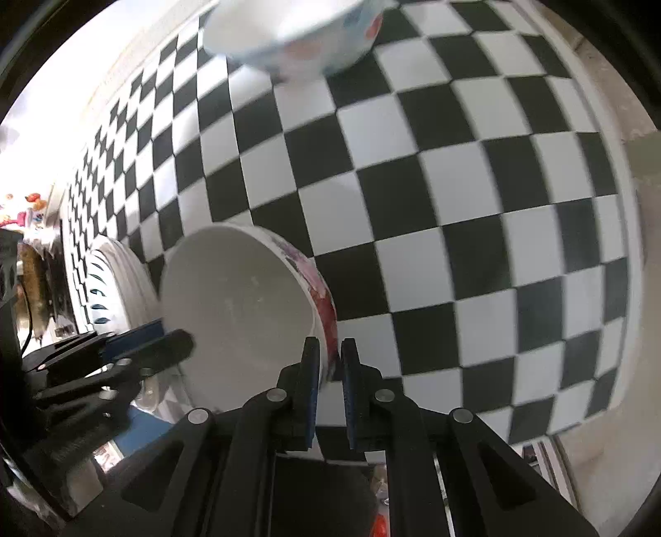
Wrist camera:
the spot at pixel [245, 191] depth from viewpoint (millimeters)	179
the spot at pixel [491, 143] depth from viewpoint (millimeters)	117
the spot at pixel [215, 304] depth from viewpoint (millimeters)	162
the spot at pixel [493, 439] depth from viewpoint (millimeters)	46
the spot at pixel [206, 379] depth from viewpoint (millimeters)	162
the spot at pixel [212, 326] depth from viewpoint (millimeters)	164
